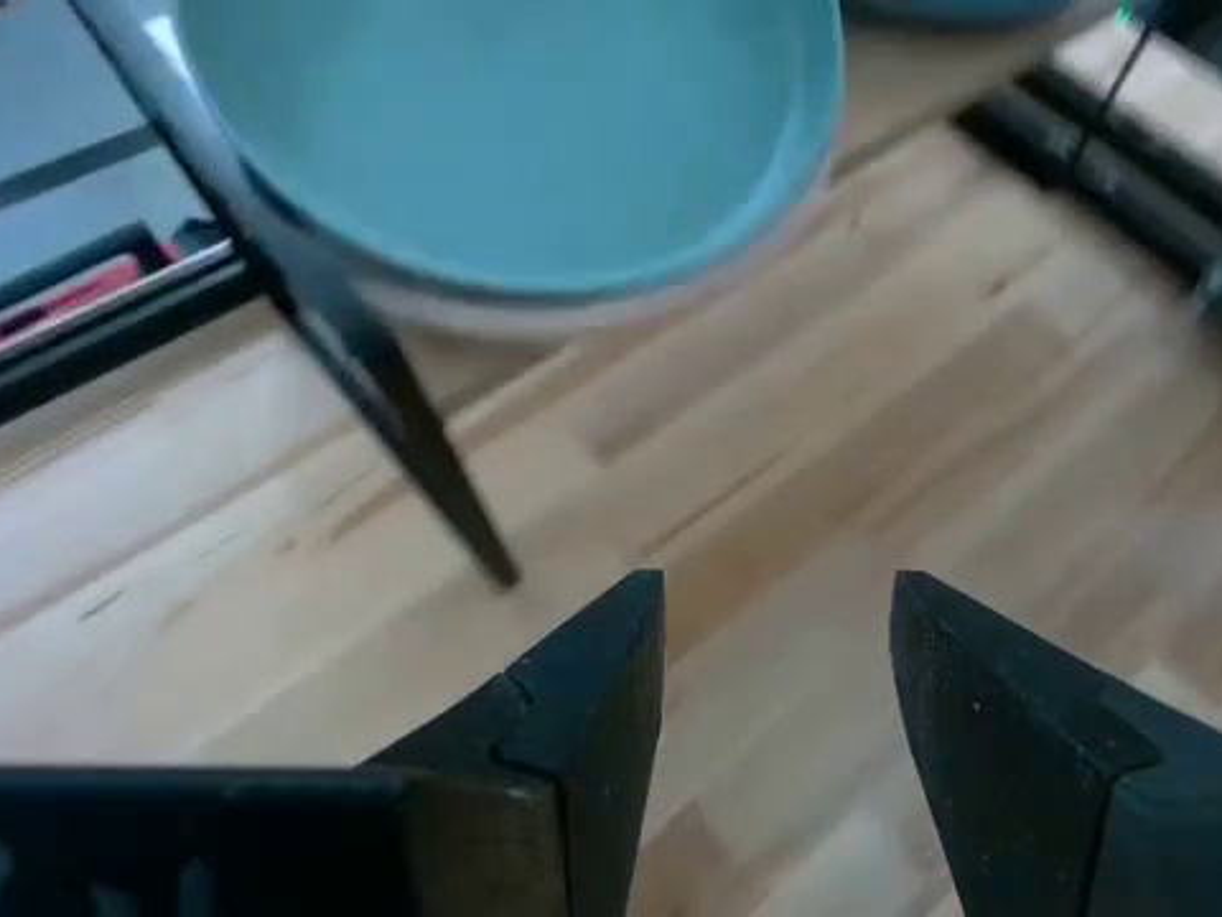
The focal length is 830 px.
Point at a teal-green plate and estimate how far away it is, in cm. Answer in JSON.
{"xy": [505, 128], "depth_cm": 25.3}
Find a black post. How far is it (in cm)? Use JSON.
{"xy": [378, 383], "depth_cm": 19.8}
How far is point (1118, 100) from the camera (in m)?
0.53
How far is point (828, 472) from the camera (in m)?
0.39
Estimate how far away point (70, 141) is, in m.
1.57
